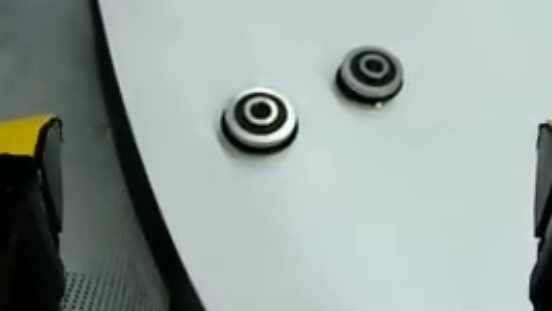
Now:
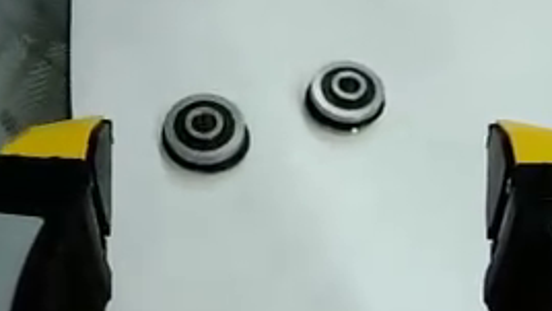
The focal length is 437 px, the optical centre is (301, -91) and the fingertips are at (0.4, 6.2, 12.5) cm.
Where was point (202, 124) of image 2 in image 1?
[259, 112]
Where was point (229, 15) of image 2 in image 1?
[252, 11]
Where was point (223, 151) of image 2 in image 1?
[279, 134]
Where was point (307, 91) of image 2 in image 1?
[338, 73]
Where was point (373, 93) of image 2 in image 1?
[394, 72]
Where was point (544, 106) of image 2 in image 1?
[542, 83]
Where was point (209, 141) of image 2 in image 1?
[266, 126]
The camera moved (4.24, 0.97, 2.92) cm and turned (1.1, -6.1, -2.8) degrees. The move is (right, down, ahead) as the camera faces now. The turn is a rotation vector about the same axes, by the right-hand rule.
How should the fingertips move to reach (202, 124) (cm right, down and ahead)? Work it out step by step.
In image 1: (259, 112)
Lens distortion: significant, but it mostly cancels in the depth
Without the rotation = (259, 112) rotated by (-1.1, 6.1, 2.8) degrees = (295, 120)
Shift in x = 295 - 202 = 93 px
Pixels from centre = 295 - 301 = -6 px
Depth = (focal length × move right - pixels from centre × move ahead) / shift = (437 × 4.24 - (-6) × 2.92) / 93 = (1852.88 - (-17.52)) / 93 = 1870.4 / 93 = 20.1 cm
Right of the camera ≈ -5.0 cm
Down from the camera ≈ 11.1 cm
Offset = (right, down, depth) - fingertips = (-5.0, 11.1, 20.1) - (0.4, 6.2, 12.5) = (-5.4, 4.9, 7.6) cm
Would the fingertips close on that exact spot? no
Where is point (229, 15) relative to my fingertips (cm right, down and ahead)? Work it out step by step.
In image 1: (252, 11)
Lens distortion: small
Without the rotation = (252, 11) rotated by (-1.1, 6.1, 2.8) degrees = (293, 18)
Shift in x = 293 - 229 = 64 px
Pixels from centre = 293 - 301 = -8 px
Depth = (focal length × move right - pixels from centre × move ahead) / shift = (437 × 4.24 - (-8) × 2.92) / 64 = (1852.88 - (-23.36)) / 64 = 1876.24 / 64 = 29.3 cm
Right of the camera ≈ -4.9 cm
Down from the camera ≈ 7.3 cm
Offset = (right, down, depth) - fingertips = (-4.9, 7.3, 29.3) - (0.4, 6.2, 12.5) = (-5.3, 1.1, 16.8) cm
Would the fingertips close on that exact spot? no
